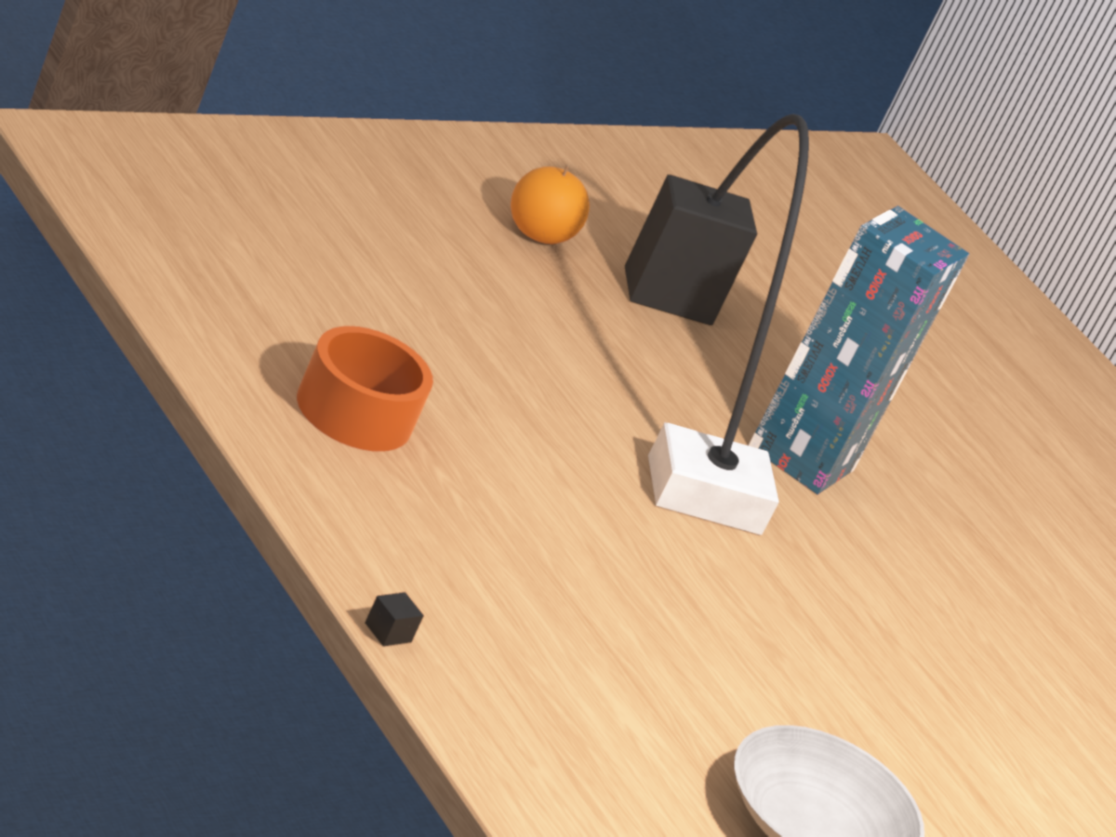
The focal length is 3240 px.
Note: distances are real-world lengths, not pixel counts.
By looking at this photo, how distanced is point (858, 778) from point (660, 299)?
0.599 metres

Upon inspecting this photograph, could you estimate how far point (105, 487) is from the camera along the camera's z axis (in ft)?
12.314

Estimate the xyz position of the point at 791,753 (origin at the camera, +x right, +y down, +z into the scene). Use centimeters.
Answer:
(16.5, 23.6, 228.1)

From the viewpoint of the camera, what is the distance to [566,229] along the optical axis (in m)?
2.749

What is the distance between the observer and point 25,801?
327.4 centimetres

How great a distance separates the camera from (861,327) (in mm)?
2546

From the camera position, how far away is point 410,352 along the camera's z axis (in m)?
2.459

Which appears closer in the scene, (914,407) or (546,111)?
(914,407)

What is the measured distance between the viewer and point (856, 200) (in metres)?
3.079

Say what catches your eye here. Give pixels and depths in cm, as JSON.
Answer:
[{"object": "cube", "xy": [393, 618], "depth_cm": 221.8}]

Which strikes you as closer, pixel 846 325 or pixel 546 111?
pixel 846 325

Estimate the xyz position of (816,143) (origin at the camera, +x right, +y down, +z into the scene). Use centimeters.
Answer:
(25.1, -26.7, 314.7)

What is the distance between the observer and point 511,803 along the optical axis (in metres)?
2.144

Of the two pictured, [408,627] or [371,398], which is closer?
[408,627]

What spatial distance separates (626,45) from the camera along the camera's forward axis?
17.268ft

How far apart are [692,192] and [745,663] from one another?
1.677ft

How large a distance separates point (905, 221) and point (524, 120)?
2.396 metres

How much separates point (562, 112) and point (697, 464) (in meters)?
2.527
